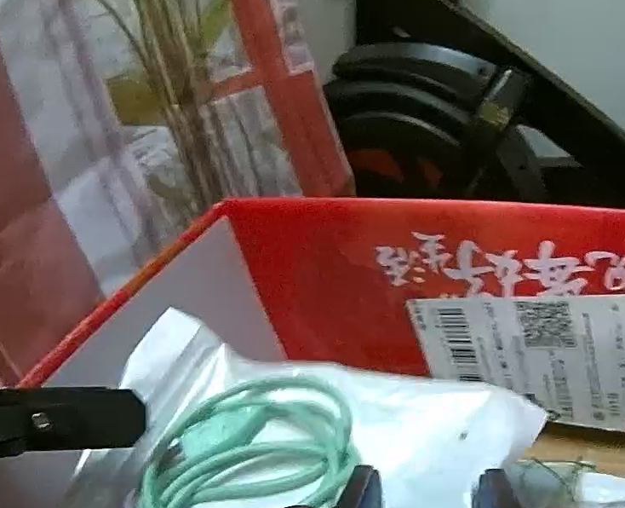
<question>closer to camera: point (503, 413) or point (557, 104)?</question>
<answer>Depth-wise, of point (503, 413) and point (557, 104), the nearer is point (503, 413).</answer>
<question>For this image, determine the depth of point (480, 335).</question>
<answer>Measured from the camera, point (480, 335) is 28.2 cm away.</answer>
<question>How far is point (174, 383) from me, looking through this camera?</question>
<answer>Measured from the camera, point (174, 383) is 22.0 cm away.</answer>
